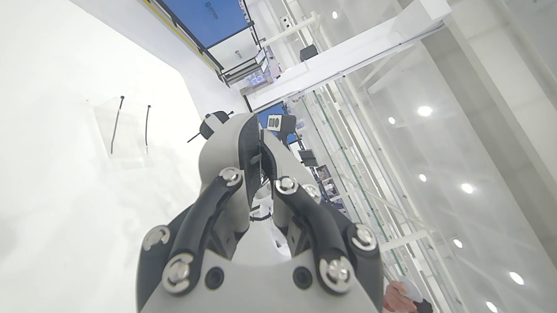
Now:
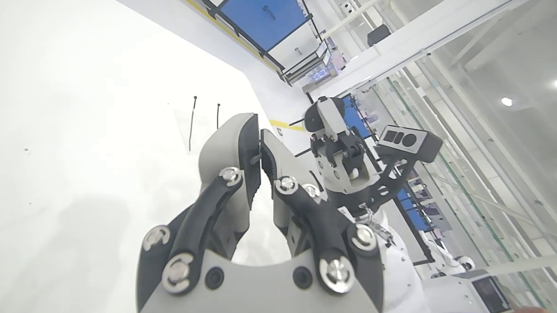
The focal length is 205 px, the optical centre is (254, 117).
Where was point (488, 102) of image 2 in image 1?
[380, 119]
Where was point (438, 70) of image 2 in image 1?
[348, 89]
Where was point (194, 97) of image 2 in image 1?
[121, 97]
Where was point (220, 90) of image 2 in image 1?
[149, 88]
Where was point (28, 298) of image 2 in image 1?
out of view
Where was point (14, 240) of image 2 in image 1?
out of view
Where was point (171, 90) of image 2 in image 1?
[89, 85]
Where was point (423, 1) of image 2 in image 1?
[343, 31]
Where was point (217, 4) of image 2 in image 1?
out of view
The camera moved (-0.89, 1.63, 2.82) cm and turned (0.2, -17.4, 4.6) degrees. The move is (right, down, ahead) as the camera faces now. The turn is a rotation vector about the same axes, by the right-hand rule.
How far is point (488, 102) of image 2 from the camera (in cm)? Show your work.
Match in image 1: (380, 119)
Lens distortion: small
Corrected for the turn = (380, 119) rotated by (-0.2, 17.4, -4.6) degrees = (489, 104)
Parallax in y = 104 − 102 = 2 px, too small to triangulate
Estimated depth ≈ 312.0 cm
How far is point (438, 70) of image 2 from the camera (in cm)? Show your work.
Match in image 1: (348, 89)
Lens distortion: small
Corrected for the turn = (348, 89) rotated by (-0.2, 17.4, -4.6) degrees = (435, 72)
Parallax in x = 435 − 438 = -3 px, too small to triangulate
Estimated depth ≈ 342.5 cm
